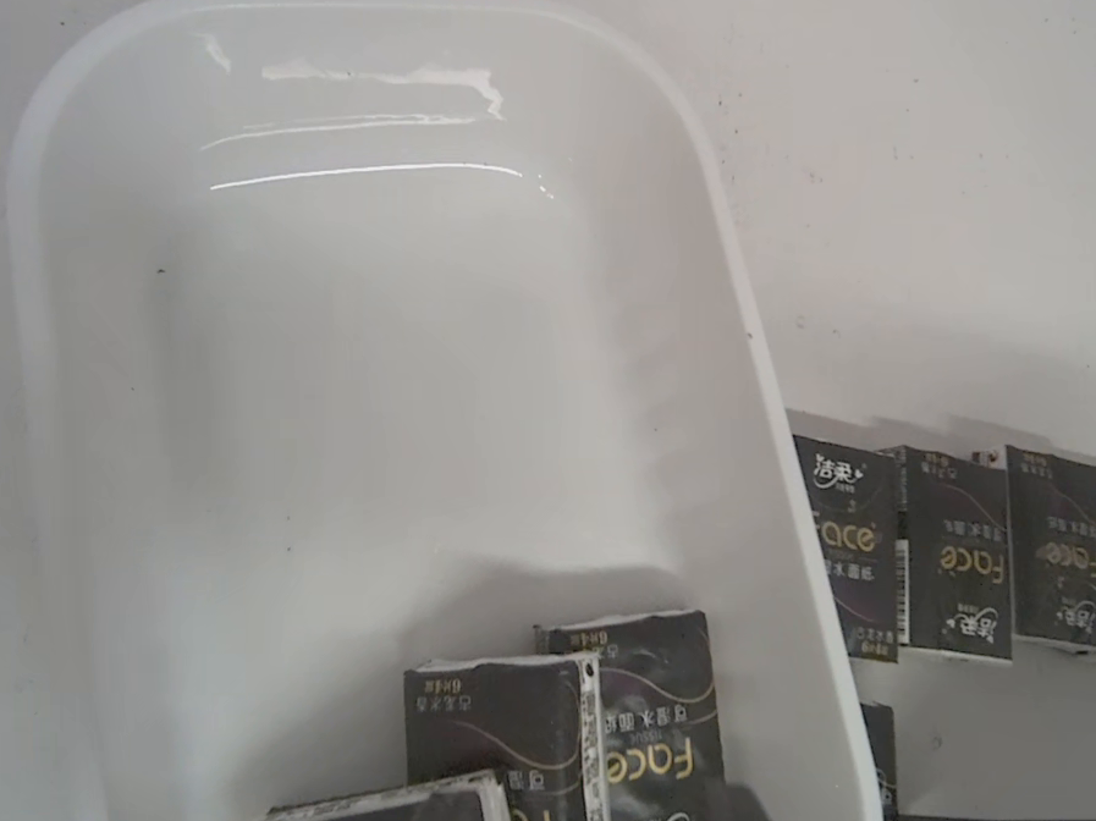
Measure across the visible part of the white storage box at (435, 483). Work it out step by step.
Actual size ≈ 17.0 cm
Edge pixels: (40, 525), (788, 446)
Size in pixels = √((788 − 40)² + (525 − 446)²) = 752 px
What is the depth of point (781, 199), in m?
0.32
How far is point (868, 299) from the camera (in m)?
0.32
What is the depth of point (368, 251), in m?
0.25
